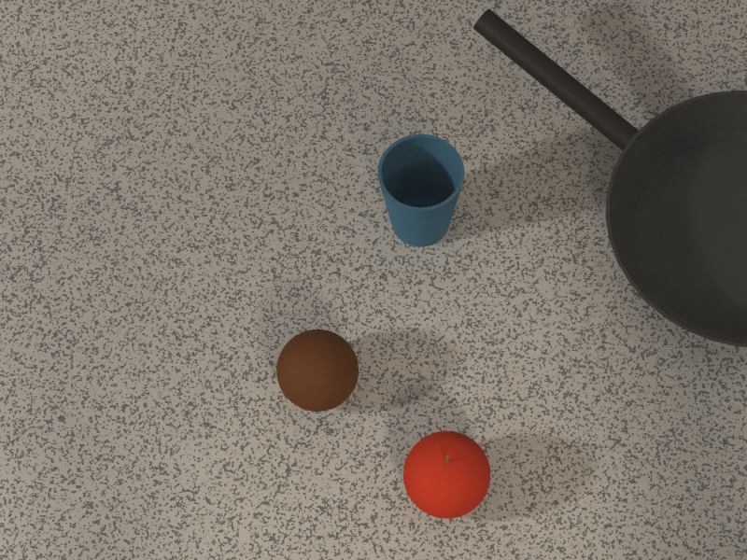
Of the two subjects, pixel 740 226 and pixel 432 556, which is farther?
pixel 740 226

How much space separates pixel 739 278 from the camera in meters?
1.72

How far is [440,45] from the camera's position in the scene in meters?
1.83

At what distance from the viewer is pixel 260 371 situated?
170.0 cm

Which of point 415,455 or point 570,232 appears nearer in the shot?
point 415,455

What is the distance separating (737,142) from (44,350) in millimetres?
620

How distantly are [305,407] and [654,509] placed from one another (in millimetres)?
291

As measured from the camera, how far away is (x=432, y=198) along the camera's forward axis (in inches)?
69.31

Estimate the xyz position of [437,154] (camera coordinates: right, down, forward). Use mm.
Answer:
(53, -104, 1705)

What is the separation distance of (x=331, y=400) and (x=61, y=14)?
1.533 ft

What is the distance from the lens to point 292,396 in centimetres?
164.6

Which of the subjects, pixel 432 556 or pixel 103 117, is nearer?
pixel 432 556

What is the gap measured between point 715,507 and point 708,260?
21.7 cm

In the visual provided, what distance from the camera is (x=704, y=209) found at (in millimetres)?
1752

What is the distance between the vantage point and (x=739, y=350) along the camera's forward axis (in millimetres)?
1701

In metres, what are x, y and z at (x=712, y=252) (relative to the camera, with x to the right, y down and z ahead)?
(0.287, -0.023, 1.735)

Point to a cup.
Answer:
[420, 185]

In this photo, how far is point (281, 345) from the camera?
1.71 metres
